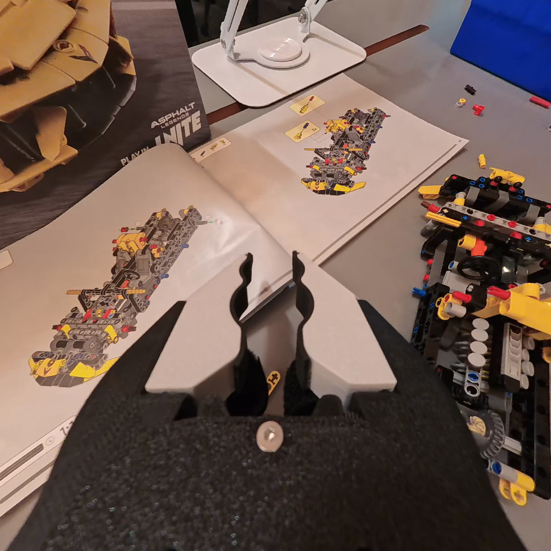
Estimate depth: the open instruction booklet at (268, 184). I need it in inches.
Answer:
9.3 inches
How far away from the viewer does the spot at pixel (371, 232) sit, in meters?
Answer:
0.219 meters
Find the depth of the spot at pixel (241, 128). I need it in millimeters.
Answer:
273 millimeters
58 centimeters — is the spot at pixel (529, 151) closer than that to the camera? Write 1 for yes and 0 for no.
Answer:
1
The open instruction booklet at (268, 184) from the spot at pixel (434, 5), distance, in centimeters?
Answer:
53.4 centimeters
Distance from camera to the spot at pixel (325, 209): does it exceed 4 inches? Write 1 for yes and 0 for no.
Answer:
1
